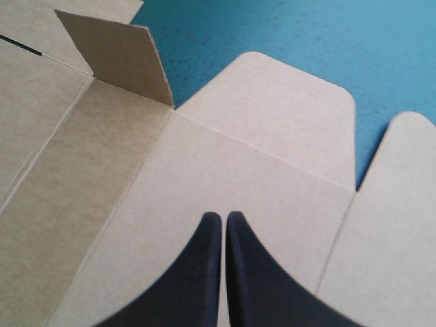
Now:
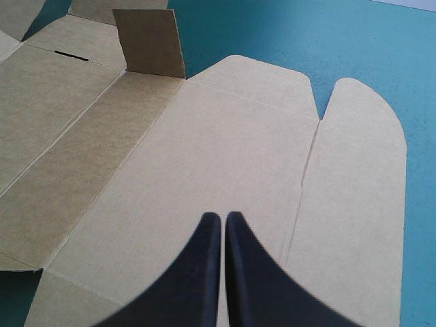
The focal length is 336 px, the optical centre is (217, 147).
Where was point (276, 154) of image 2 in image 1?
[286, 251]
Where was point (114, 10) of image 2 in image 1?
[57, 10]
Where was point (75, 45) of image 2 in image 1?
[25, 23]
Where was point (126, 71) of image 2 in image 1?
[93, 78]
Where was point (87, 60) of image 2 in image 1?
[40, 54]
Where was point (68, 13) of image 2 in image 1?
out of view
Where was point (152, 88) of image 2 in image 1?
[129, 115]
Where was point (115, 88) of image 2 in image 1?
[78, 113]
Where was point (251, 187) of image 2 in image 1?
hidden
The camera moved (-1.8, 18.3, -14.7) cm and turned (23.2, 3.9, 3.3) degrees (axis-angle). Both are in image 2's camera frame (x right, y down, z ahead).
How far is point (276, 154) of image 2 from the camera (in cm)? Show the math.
Same point in image 1: (286, 251)
Lens distortion: small
Corrected for the turn = (286, 251) rotated by (-23.2, -3.9, -3.3) degrees = (288, 425)
Shift in y = 425 - 154 = 271 px
Pixels from centre = 425 - 147 = 278 px
Depth = (focal length * move down - pixels from centre * move ahead) / shift = (336 * 18.3 - 278 * (-14.7)) / 271 = (6148.8 - (-4086.6)) / 271 = 10235.4 / 271 = 37.8 cm
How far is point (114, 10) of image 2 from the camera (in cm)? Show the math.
Same point in image 1: (57, 10)
Lens distortion: small
Corrected for the turn = (57, 10) rotated by (-23.2, -3.9, -3.3) degrees = (37, 160)
Shift in y = 160 - 10 = 150 px
Pixels from centre = 160 - 147 = 13 px
Depth = (focal length * move down - pixels from centre * move ahead) / shift = (336 * 18.3 - 13 * (-14.7)) / 150 = (6148.8 - (-191.1)) / 150 = 6339.9 / 150 = 42.3 cm
